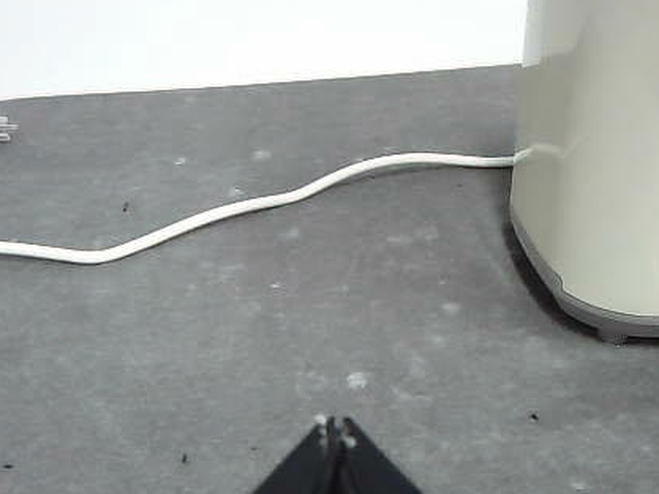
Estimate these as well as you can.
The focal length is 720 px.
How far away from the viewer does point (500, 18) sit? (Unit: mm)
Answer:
753 mm
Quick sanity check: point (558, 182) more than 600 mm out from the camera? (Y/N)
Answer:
N
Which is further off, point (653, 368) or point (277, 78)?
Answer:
point (277, 78)
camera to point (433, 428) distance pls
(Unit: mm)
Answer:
296 mm
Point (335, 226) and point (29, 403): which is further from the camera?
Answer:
point (335, 226)
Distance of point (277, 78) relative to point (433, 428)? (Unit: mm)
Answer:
544 mm
